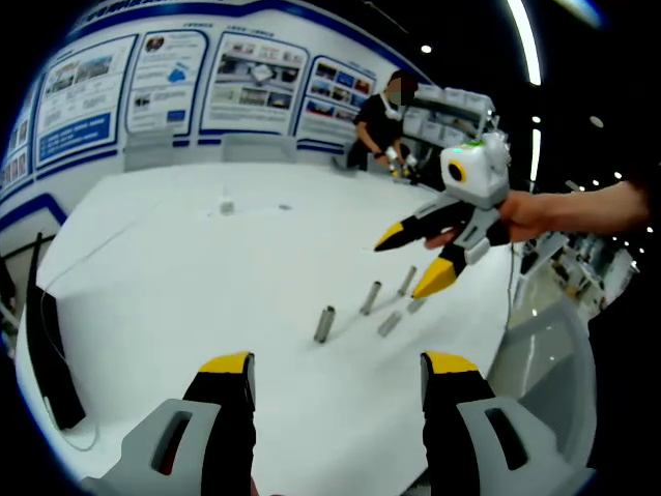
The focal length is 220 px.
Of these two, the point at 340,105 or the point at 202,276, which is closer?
the point at 202,276

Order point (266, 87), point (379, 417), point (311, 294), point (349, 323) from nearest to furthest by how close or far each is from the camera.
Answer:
point (379, 417)
point (349, 323)
point (311, 294)
point (266, 87)

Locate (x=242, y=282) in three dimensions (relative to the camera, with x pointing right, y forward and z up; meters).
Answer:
(-0.133, 0.313, -0.051)

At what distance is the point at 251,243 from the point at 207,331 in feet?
0.69

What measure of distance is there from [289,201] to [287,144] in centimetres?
65.3

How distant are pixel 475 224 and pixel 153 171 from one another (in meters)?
1.07

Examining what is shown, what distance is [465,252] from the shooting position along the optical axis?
0.18m

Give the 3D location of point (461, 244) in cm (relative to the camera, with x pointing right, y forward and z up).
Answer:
(13.0, 19.1, 0.4)

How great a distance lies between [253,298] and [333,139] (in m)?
2.60

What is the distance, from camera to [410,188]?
140.0cm

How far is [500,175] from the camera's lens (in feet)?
0.57

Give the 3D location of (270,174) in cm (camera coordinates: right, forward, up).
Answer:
(-25.3, 87.4, 31.2)

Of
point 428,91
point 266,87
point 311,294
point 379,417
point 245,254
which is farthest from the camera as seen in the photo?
point 428,91

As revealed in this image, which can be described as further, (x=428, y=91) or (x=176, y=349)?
(x=428, y=91)

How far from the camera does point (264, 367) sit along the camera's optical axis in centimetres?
20.9

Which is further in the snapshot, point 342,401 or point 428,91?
point 428,91

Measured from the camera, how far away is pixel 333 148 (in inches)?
100.41

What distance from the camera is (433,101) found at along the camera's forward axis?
2.03m

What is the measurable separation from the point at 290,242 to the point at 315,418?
331 millimetres

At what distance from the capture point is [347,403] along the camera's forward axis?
0.19 m

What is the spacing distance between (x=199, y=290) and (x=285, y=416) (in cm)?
20.8

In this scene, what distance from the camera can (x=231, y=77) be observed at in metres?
1.40

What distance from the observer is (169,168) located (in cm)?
73.4
